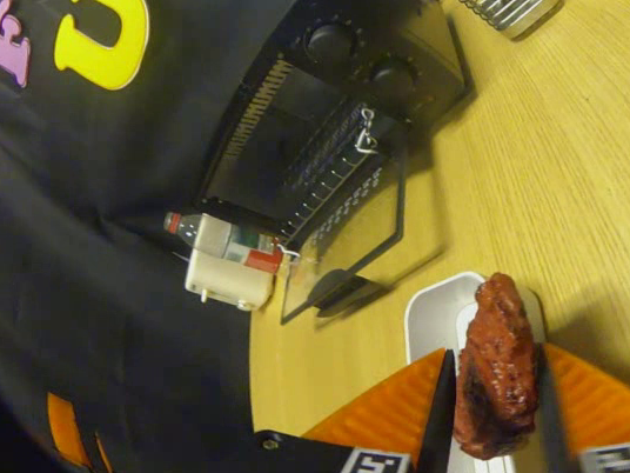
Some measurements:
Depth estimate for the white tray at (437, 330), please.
22.0 cm

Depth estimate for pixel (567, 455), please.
6.1 cm

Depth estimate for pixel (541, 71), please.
22.7 cm

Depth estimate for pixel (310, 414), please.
43.4 cm

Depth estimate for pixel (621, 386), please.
7.9 cm

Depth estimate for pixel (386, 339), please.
31.6 cm

